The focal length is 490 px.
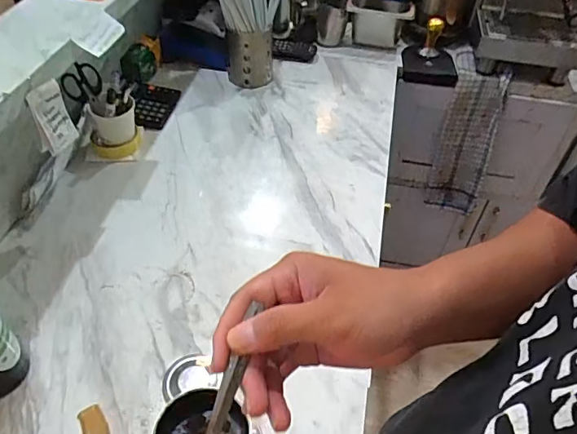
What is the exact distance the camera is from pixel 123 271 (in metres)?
0.70

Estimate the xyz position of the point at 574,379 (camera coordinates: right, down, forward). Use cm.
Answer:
(12.7, 7.2, 21.5)

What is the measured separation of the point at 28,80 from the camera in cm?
59.0

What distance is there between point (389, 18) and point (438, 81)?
0.643 feet

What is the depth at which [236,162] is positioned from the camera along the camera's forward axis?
899 mm

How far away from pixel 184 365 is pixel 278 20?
85.5 cm

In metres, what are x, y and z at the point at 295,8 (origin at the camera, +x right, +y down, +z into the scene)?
(0.018, -0.534, 1.244)

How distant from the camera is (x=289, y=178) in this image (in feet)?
2.87

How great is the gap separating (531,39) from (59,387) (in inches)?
43.63

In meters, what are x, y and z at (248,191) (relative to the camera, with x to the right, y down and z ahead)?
(-0.069, -0.045, 0.849)

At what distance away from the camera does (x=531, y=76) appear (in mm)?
1107

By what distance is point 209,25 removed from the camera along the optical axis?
45.63 inches

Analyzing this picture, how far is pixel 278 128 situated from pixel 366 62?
0.37m

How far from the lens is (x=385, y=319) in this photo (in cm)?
28.1

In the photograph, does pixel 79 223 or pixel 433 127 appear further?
pixel 433 127

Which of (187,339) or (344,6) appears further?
(344,6)

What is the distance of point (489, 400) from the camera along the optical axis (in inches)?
11.03

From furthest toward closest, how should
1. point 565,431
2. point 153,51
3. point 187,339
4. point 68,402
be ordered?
point 153,51
point 187,339
point 68,402
point 565,431

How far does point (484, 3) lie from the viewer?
1.15 meters

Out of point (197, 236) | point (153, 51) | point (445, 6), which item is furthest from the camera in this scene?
point (445, 6)

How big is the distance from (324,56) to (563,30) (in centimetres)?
53.3

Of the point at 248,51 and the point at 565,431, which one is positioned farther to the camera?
the point at 248,51

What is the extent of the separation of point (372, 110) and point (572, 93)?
487 mm
